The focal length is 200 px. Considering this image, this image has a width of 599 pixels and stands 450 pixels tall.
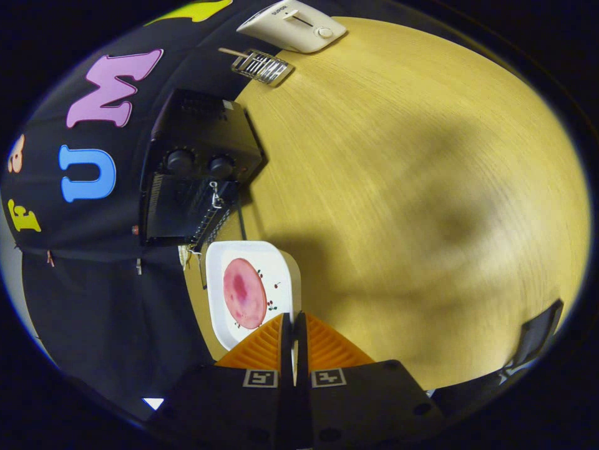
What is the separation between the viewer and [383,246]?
7.47 inches

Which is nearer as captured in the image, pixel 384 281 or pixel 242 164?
pixel 384 281

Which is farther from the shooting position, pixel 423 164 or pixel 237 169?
pixel 237 169

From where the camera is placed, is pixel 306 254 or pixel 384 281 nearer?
pixel 384 281

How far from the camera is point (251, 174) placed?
0.329 m

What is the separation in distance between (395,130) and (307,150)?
5.03 inches

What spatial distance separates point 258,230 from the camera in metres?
0.333

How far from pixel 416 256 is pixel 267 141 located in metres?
0.309

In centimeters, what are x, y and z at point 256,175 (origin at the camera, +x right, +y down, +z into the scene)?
(-7.6, -10.0, 34.2)

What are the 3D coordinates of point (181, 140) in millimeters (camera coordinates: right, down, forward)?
(-157, -130, 210)

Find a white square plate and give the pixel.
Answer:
[282, 275]

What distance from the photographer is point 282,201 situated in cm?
29.7

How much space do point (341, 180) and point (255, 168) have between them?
16.2 centimetres

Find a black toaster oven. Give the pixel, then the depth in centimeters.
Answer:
(198, 169), 26.2 centimeters

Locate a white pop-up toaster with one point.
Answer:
[294, 25]

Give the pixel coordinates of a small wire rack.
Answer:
(261,65)

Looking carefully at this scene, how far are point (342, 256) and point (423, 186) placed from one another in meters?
0.123

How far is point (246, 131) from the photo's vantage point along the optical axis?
318 mm

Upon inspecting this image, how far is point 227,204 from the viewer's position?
36.9 cm

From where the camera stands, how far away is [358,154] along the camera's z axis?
215mm

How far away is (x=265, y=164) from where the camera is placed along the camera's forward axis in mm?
327
